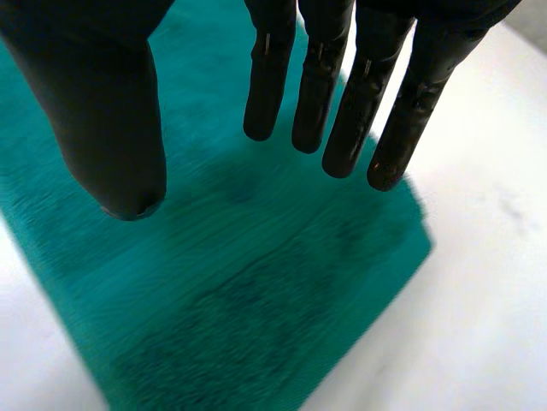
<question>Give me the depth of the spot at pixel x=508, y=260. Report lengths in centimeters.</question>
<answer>24.1 centimeters</answer>
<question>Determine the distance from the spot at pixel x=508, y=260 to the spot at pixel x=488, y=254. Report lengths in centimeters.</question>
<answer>1.7 centimeters</answer>
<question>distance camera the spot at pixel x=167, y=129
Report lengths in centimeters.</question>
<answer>20.8 centimeters</answer>
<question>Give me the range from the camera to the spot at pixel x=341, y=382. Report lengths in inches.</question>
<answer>6.5 inches</answer>
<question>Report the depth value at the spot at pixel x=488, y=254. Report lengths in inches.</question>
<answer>9.4 inches</answer>
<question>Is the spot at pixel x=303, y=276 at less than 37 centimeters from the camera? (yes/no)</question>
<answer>yes</answer>
